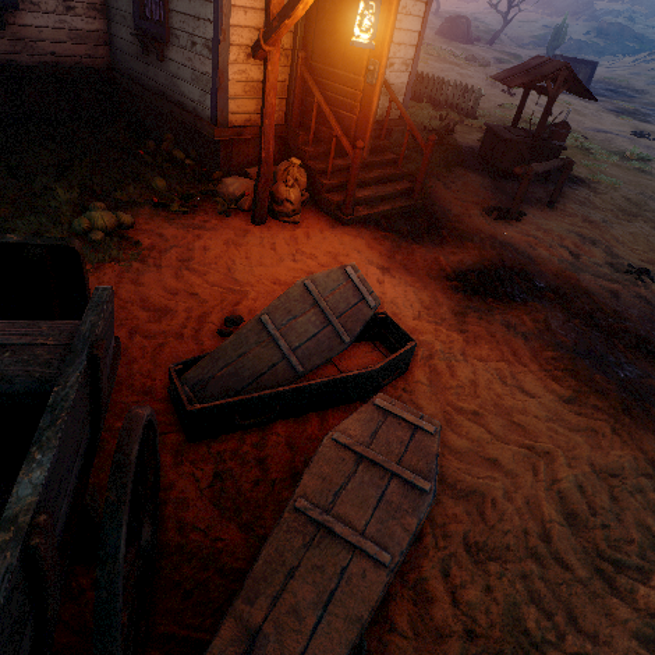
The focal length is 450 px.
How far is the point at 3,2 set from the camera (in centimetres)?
666

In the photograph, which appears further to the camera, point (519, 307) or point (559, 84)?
point (559, 84)

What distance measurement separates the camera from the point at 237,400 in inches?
121

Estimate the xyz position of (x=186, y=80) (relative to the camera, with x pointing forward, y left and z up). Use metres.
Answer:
(6.29, 2.09, 3.64)

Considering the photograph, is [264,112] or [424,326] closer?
[424,326]

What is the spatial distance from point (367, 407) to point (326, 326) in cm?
94

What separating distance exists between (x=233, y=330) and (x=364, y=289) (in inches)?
50.7

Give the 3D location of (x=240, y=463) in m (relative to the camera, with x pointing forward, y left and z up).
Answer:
(3.10, 0.60, -0.92)

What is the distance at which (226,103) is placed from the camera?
19.4ft

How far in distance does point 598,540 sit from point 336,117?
5.55 metres

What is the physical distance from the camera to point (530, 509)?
320 cm

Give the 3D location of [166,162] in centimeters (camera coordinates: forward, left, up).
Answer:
(728, 272, 279)

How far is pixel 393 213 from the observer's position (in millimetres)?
7086

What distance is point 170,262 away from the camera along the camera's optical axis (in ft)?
16.2

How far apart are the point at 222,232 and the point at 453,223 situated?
3.70 m

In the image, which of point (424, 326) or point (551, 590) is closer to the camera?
point (551, 590)

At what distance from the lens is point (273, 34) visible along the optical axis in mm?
4455

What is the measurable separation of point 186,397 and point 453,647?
6.72ft

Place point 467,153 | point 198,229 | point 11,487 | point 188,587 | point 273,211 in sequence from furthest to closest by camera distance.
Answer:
point 467,153, point 273,211, point 198,229, point 188,587, point 11,487

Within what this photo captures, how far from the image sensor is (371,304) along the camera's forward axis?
4.08m

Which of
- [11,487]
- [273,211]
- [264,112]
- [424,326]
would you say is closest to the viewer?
[11,487]

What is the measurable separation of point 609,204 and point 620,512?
8177 millimetres

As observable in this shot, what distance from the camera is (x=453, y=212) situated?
7569mm
